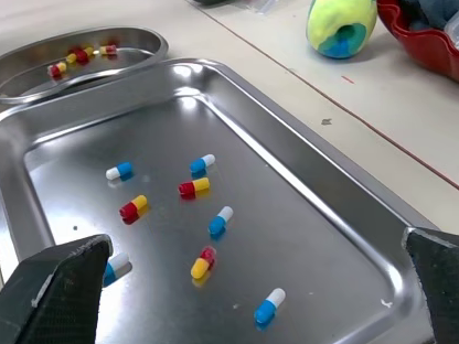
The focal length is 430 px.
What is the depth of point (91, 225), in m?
0.276
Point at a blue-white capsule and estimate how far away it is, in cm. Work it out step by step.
Pixel: (268, 304)
Edges: (256, 324), (284, 290)
Apparent size = √((284 − 256)² + (324 − 290)²) = 44 px
Real size ≈ 2.4 cm
Depth = focal length × real size / apparent size = 430 × 2.4 / 44 = 23.5 cm
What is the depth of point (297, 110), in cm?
35.4
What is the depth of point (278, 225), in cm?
26.6
